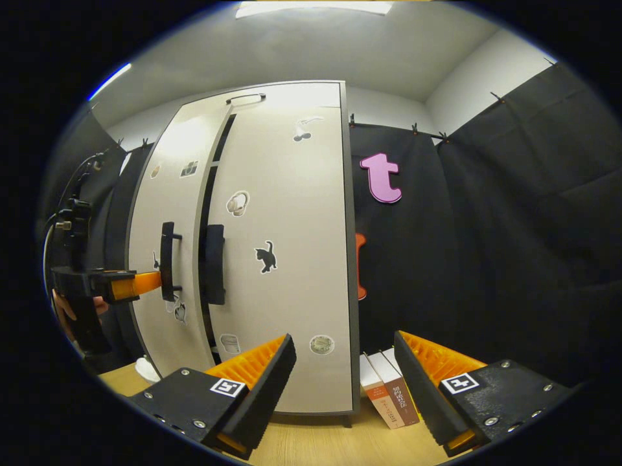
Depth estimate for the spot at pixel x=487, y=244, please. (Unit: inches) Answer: roughly 24.7 in
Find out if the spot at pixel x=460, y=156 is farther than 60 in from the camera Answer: no
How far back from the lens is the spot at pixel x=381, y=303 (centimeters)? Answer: roughly 77.2 cm
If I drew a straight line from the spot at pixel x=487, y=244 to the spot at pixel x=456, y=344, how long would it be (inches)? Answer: roughly 21.9 in
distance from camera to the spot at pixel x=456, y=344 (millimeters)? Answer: roughly 650 mm
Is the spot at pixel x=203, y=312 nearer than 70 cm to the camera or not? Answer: yes
